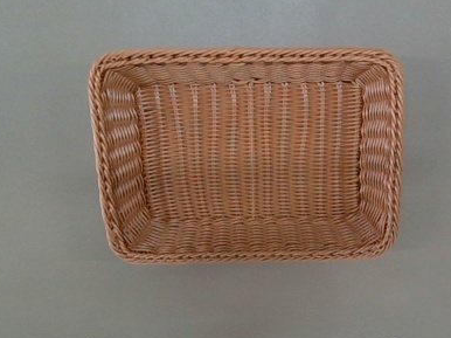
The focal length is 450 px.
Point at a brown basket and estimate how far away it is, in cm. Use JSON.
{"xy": [237, 152], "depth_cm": 56.7}
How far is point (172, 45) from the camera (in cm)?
53.6
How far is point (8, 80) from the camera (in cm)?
53.7
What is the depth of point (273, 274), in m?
0.61
